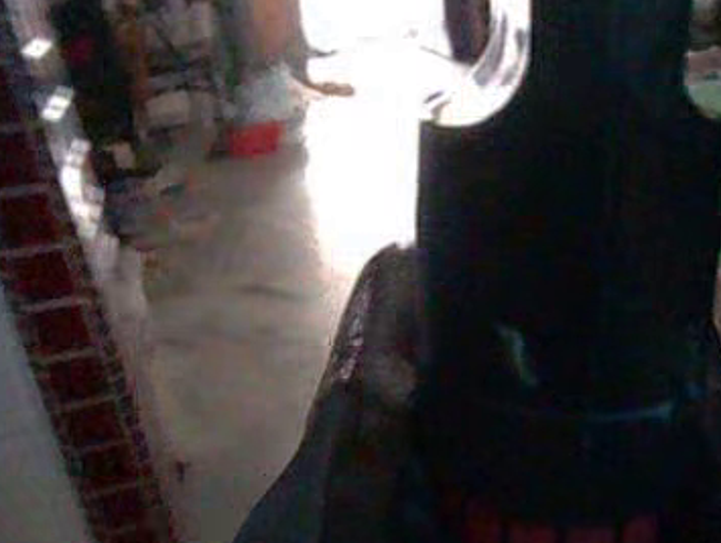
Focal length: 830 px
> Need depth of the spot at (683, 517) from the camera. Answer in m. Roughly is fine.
0.06m
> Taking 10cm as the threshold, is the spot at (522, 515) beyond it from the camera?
no
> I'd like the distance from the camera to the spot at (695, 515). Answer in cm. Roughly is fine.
6cm
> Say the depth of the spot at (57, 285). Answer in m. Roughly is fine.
0.70m
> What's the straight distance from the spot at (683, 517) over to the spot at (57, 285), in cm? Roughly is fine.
69cm
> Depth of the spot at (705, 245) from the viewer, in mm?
59mm
